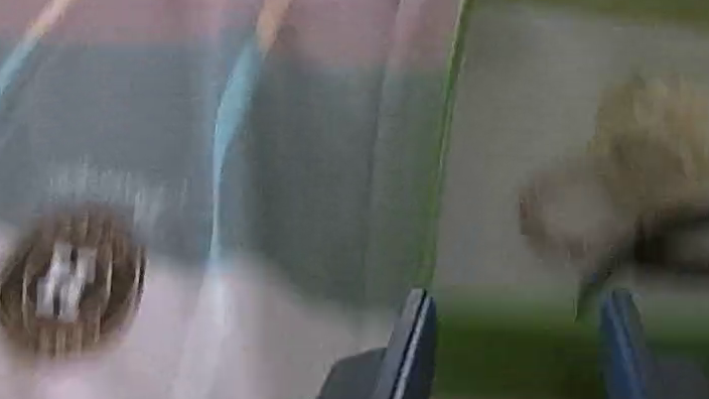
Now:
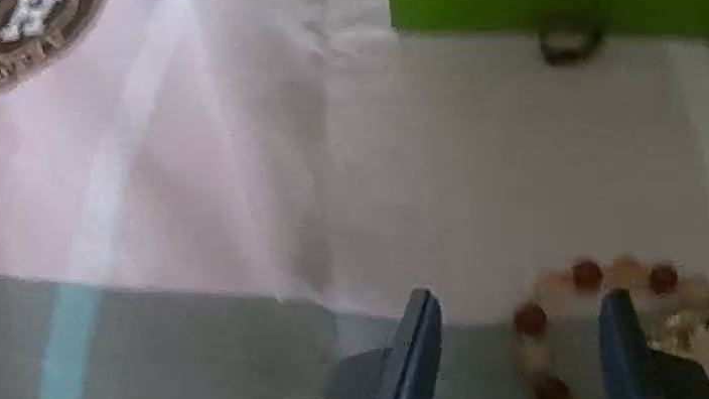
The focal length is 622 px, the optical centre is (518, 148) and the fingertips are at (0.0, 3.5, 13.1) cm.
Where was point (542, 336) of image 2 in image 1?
out of view
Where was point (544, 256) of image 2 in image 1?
out of view
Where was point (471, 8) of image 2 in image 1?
[491, 379]
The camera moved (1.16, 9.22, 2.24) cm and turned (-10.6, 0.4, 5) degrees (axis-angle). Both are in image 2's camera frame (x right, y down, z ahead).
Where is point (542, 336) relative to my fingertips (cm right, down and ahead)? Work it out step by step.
Same point in image 1: out of view, so can't triangulate
Depth: about 14.8 cm
Right of the camera = (x - centre x) * depth / focal length = (542 - 518) * 14.8 / 622 = 0.6 cm
Down from the camera = (y - centre y) * depth / focal length = (336 - 148) * 14.8 / 622 = 4.5 cm
Offset = (right, down, depth) - fingertips = (0.6, 4.5, 14.8) - (0.0, 3.5, 13.1) = (0.6, 1.0, 1.7) cm
Would the fingertips close on that exact spot? maybe
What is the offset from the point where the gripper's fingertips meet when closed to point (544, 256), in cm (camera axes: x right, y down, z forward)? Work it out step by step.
Same point in image 1: out of view, so can't triangulate
Depth: about 16.1 cm
Right of the camera = (x - centre x) * depth / focal length = (544 - 518) * 16.1 / 622 = 0.7 cm
Down from the camera = (y - centre y) * depth / focal length = (256 - 148) * 16.1 / 622 = 2.8 cm
Offset = (right, down, depth) - fingertips = (0.7, 2.8, 16.1) - (0.0, 3.5, 13.1) = (0.7, -0.7, 3.0) cm
Would the fingertips close on that exact spot? no
